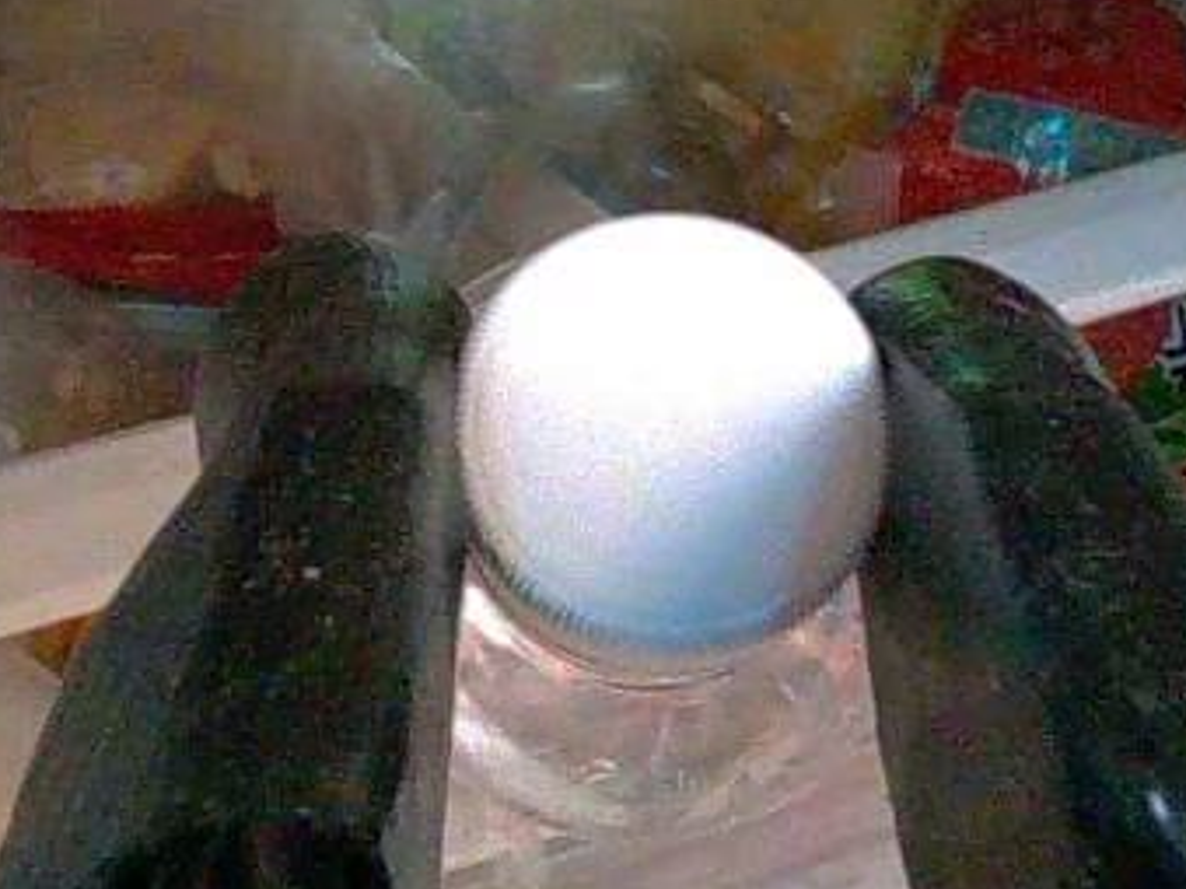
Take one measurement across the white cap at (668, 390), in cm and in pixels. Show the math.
Real size ≈ 2.8 cm
Edge pixels: (649, 219), (698, 658)
Size in pixels = sqrt((698 - 649)^2 + (658 - 219)^2) = 442 px
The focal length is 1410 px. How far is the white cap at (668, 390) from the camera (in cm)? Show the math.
Distance from the camera = focal length * real size / size in pixels = 1410 * 2.8 / 442 = 8.9 cm
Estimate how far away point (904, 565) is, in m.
0.083
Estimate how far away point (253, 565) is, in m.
0.064
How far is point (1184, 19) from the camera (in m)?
0.452
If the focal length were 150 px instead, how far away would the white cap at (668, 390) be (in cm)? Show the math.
Distance from the camera = focal length * real size / size in pixels = 150 * 2.8 / 442 = 1.0 cm
